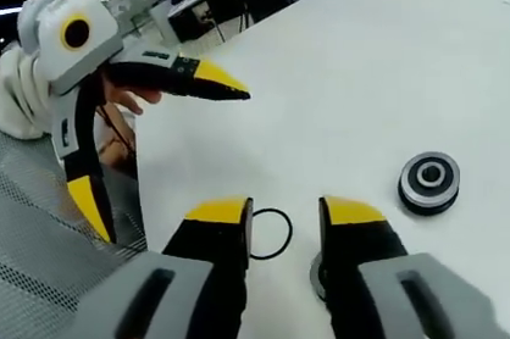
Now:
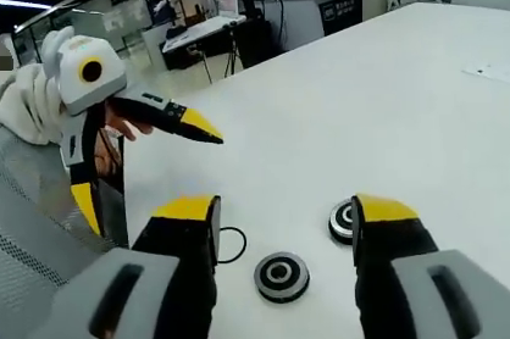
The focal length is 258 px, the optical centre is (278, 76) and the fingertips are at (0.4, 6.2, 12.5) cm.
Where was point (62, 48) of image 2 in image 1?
[41, 15]
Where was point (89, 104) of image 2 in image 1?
[80, 76]
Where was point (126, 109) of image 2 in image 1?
[126, 75]
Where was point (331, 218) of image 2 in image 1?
[402, 182]
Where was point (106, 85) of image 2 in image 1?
[98, 50]
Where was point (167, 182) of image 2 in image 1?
[188, 154]
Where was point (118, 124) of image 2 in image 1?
[121, 98]
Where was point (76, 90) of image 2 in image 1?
[61, 62]
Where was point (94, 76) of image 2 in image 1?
[81, 39]
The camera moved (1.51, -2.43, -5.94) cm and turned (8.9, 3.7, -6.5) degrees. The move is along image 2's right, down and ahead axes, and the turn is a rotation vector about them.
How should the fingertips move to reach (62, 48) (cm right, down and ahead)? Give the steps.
Same point in image 1: (41, 15)
Lens distortion: too large to triangulate
Depth by eye ≈ 18.3 cm
Right of the camera ≈ -20.8 cm
Down from the camera ≈ -2.7 cm
Offset = (right, down, depth) − fingertips = (-20.8, -2.7, 18.3) − (0.4, 6.2, 12.5) = (-21.2, -8.9, 5.8) cm
Between the fingers? no
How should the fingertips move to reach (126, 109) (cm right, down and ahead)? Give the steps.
Same point in image 1: (126, 75)
Lens distortion: too large to triangulate
Depth by eye ≈ 24.4 cm
Right of the camera ≈ -16.5 cm
Down from the camera ≈ 3.6 cm
Offset = (right, down, depth) − fingertips = (-16.5, 3.6, 24.4) − (0.4, 6.2, 12.5) = (-16.9, -2.6, 11.9) cm
Between the fingers? no
